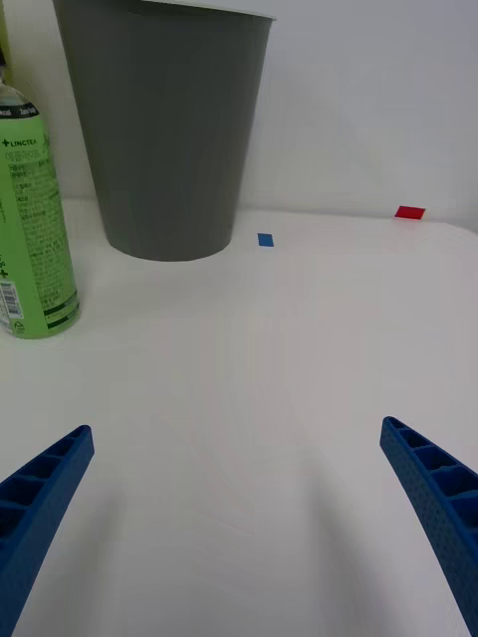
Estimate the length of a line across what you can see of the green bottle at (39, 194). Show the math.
Physical size ≈ 16.4 cm
Opposite edges: (39, 112), (39, 337)
Size in the image = 337 − 112 = 225 px
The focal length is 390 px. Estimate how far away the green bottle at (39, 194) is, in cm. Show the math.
Depth = focal length × physical size / size in the image = 390 × 16.4 / 225 = 28.4 cm
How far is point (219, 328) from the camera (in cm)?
34.7
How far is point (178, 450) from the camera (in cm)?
24.5
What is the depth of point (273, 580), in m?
0.190
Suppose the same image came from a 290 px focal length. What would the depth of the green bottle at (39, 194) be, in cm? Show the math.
Depth = focal length × physical size / size in the image = 290 × 16.4 / 225 = 21.1 cm
